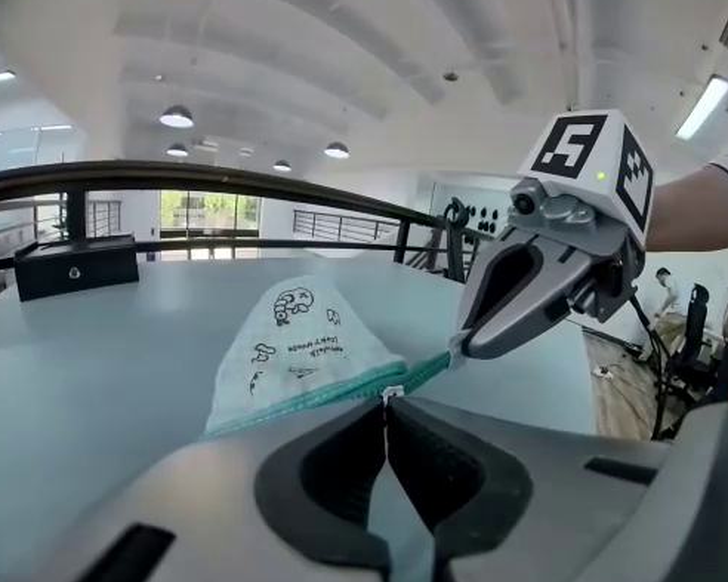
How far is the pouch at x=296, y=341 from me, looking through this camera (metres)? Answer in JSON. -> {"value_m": 0.196}
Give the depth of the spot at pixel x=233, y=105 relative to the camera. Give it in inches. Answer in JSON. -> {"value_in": 153.3}
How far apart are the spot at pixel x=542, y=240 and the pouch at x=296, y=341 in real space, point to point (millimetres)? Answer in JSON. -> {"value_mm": 215}
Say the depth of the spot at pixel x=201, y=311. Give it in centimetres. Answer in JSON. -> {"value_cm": 29.7}
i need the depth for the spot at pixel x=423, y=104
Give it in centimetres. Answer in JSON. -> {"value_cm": 401.2}
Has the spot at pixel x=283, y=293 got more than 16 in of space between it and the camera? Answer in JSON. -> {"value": false}
